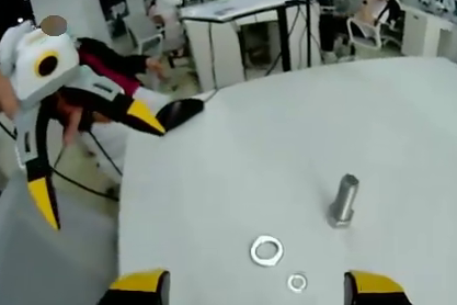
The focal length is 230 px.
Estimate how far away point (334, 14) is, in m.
1.766
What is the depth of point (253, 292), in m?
0.207
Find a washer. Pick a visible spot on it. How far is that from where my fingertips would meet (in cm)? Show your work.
Where the fingertips would meet: at (252, 280), depth ~ 12.5 cm
Washer: at (271, 261), depth ~ 22.8 cm
Ahead = object depth - fingertip depth = 22.8 - 12.5 = 10.3 cm
Right of the fingertips ~ 2.2 cm
Down from the fingertips ~ 2.9 cm
Distance = sqrt(ahead**2 + right**2 + down**2) = sqrt(10.3**2 + 2.2**2 + 2.9**2) = 10.9 cm
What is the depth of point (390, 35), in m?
2.385
